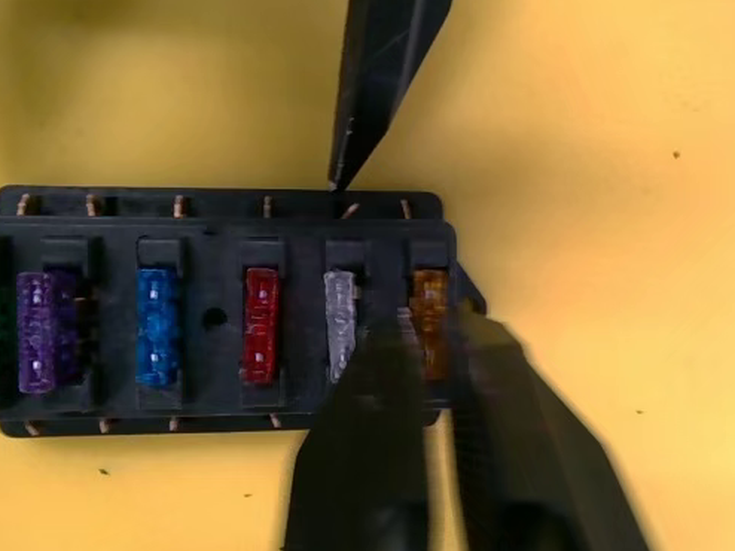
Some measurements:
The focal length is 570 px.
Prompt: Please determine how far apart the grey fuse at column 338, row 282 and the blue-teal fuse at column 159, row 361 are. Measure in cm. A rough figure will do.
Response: Approx. 4 centimetres

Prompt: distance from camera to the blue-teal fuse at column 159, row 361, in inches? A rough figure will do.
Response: Approx. 4 inches

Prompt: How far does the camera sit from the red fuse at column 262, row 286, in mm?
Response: Approx. 108 millimetres

